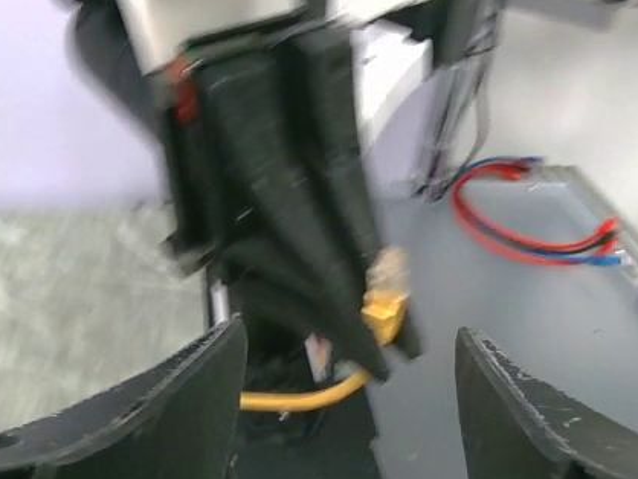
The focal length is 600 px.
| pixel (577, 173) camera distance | 94.2 cm. |
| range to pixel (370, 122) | 48.7 cm. |
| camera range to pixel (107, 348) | 54.9 cm. |
